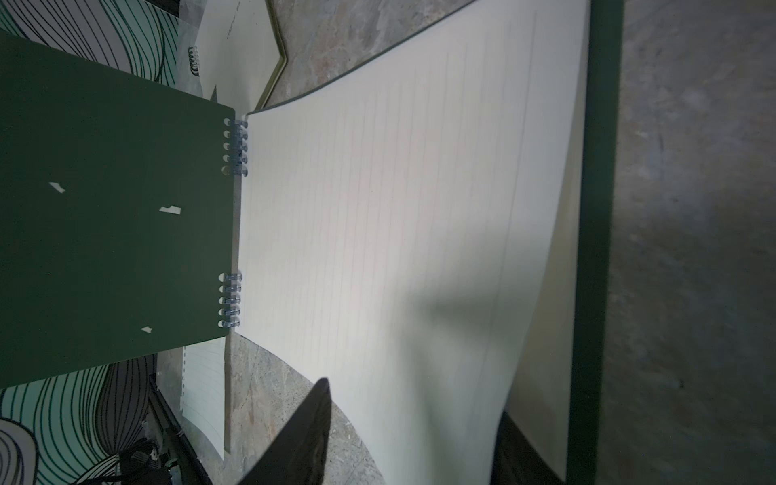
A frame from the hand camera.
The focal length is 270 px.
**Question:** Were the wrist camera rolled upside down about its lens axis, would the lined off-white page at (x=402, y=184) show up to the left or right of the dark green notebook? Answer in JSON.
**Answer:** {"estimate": "left"}

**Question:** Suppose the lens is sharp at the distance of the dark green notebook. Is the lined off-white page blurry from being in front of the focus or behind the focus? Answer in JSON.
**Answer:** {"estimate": "in front of the focus"}

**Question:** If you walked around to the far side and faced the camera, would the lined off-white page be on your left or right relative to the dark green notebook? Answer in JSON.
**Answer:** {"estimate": "left"}

